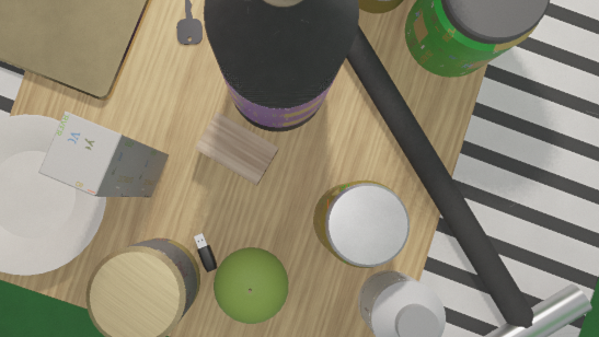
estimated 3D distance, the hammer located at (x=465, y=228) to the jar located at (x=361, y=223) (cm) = 13.7
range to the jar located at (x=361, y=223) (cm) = 48.4
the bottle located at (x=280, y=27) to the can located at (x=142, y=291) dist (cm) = 24.7
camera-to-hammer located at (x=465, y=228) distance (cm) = 57.8
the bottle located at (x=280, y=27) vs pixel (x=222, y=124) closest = bottle located at (x=280, y=27)
